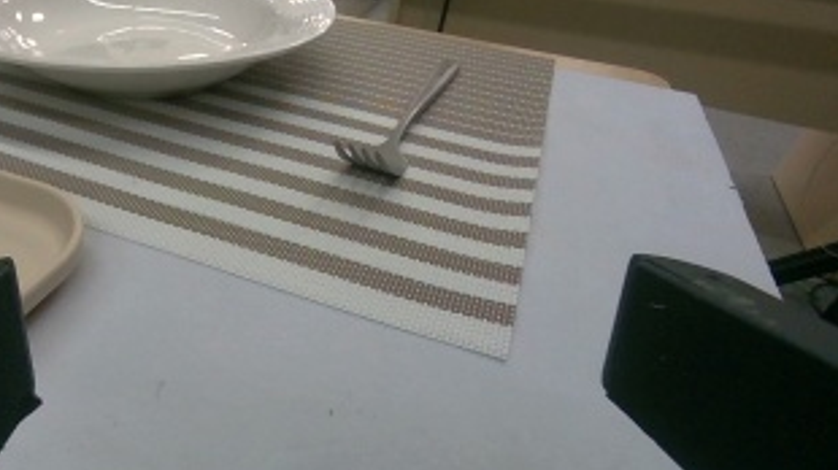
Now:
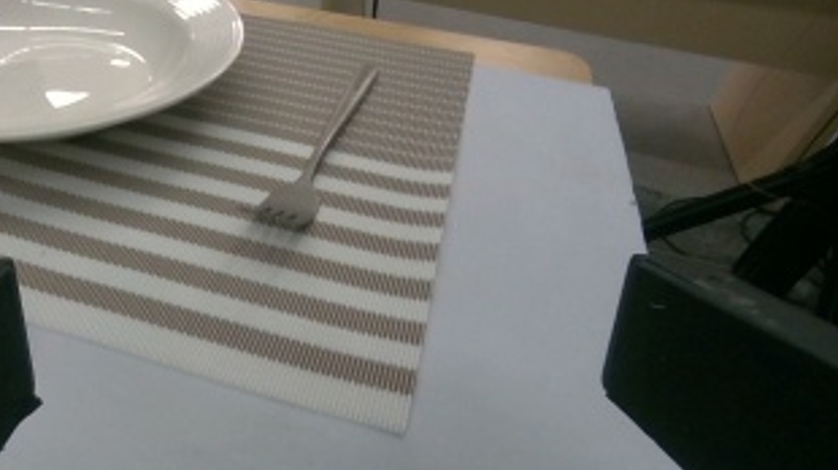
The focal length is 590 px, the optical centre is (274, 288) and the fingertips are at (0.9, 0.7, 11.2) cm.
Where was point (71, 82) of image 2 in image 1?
[165, 51]
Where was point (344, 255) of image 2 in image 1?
[433, 206]
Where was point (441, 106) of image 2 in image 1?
[525, 97]
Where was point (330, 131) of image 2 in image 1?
[414, 108]
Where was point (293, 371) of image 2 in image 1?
[386, 297]
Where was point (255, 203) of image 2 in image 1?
[342, 160]
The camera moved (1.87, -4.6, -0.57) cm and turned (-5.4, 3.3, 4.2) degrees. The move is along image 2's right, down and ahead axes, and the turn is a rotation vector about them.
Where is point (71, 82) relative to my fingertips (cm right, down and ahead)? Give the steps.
In image 1: (165, 51)
Lens distortion: small
With the camera's turn undone = (165, 51) rotated by (5.4, -3.3, -4.2) degrees = (104, -10)
Shift in y = -10 - 82 = -92 px
Pixels from centre = -10 - 288 = -298 px
Depth = (focal length * move down - pixels from centre * move ahead) / shift = (590 * (-4.6) - (-298) * (-0.57)) / (-92) = (-2714 - 169.86) / (-92) = -2883.86 / (-92) = 31.3 cm
Right of the camera = (x - centre x) * depth / focal length = (71 - 274) * 31.3 / 590 = -10.8 cm
Down from the camera = (y - centre y) * depth / focal length = (82 - 288) * 31.3 / 590 = -10.9 cm
From the fingertips = (right, down, depth) - fingertips = (-10.8, -10.9, 31.3) - (0.9, 0.7, 11.2) = (-11.7, -11.6, 20.1) cm
If I closed now, would that point be between the fingertips? no
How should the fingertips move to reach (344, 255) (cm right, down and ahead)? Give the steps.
In image 1: (433, 206)
Lens distortion: small
With the camera's turn undone = (433, 206) rotated by (5.4, -3.3, -4.2) degrees = (391, 140)
Shift in y = 140 - 255 = -115 px
Pixels from centre = 140 - 288 = -148 px
Depth = (focal length * move down - pixels from centre * move ahead) / shift = (590 * (-4.6) - (-148) * (-0.57)) / (-115) = (-2714 - 84.36) / (-115) = -2798.36 / (-115) = 24.3 cm
Right of the camera = (x - centre x) * depth / focal length = (344 - 274) * 24.3 / 590 = 2.9 cm
Down from the camera = (y - centre y) * depth / focal length = (255 - 288) * 24.3 / 590 = -1.4 cm
From the fingertips = (right, down, depth) - fingertips = (2.9, -1.4, 24.3) - (0.9, 0.7, 11.2) = (2.0, -2.1, 13.1) cm
If I closed now, would that point be between the fingertips? no
